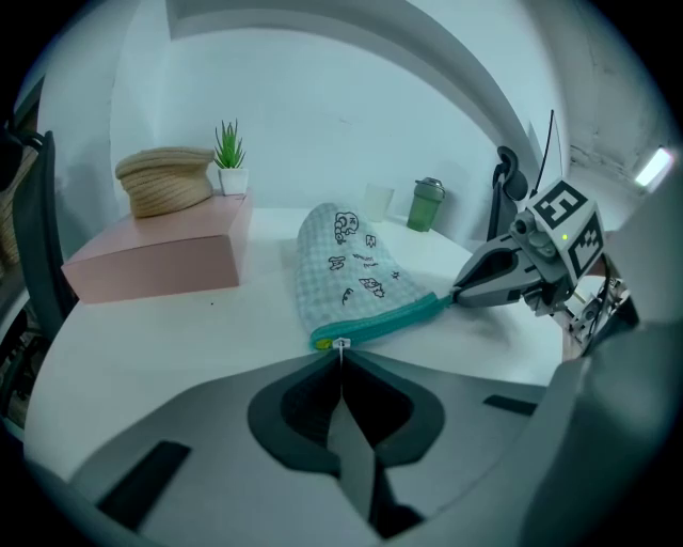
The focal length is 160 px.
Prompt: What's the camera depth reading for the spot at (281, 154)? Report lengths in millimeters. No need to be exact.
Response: 394 millimeters

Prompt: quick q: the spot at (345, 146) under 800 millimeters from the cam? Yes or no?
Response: Yes

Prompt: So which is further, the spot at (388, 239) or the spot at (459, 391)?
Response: The spot at (388, 239)

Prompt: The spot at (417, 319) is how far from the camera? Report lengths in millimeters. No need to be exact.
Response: 141 millimeters

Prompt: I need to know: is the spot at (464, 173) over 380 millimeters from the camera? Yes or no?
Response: Yes

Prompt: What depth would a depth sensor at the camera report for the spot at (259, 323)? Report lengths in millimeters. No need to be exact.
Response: 123 millimeters

